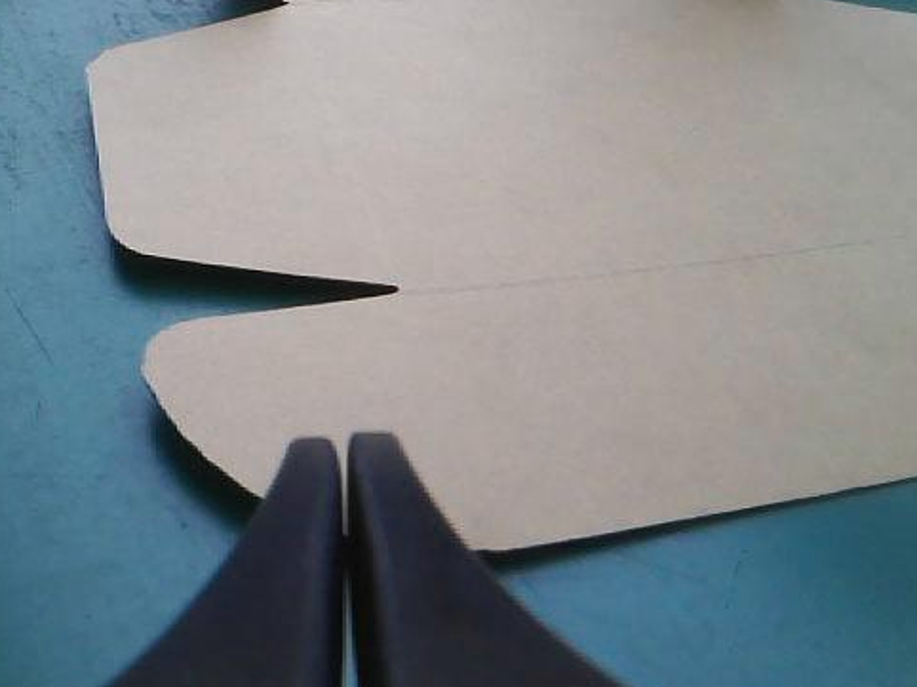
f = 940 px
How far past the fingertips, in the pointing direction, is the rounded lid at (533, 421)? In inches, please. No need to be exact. 7 inches.
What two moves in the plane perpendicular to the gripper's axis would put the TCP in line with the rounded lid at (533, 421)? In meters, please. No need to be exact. Right 0.07 meters / down 0.09 meters.
